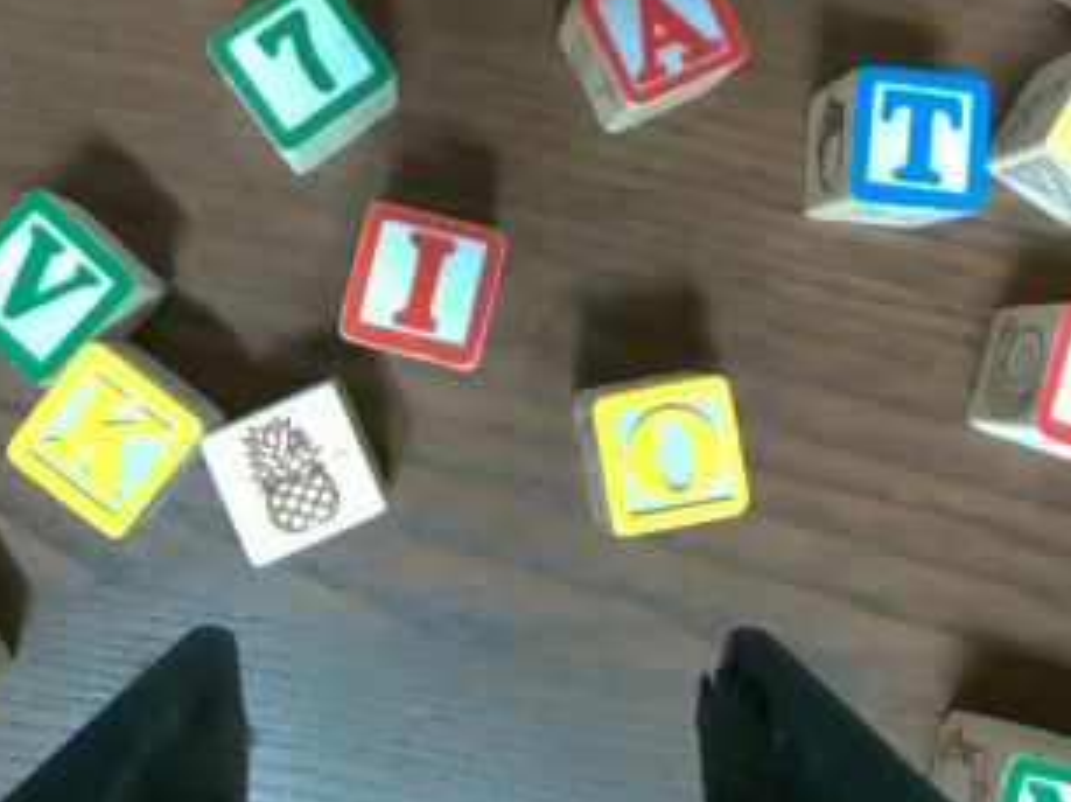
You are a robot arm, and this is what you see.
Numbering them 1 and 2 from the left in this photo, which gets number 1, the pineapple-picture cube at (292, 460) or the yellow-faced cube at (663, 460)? The pineapple-picture cube
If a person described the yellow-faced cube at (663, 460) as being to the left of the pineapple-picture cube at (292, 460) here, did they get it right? No
